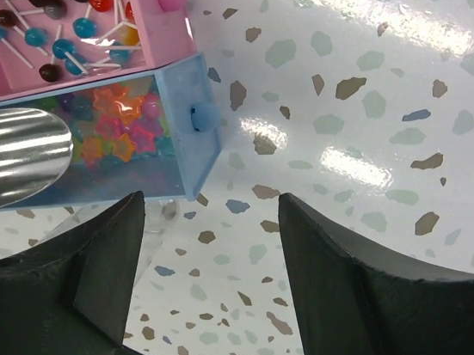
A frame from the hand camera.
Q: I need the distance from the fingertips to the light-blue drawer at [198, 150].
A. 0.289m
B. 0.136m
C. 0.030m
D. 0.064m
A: D. 0.064m
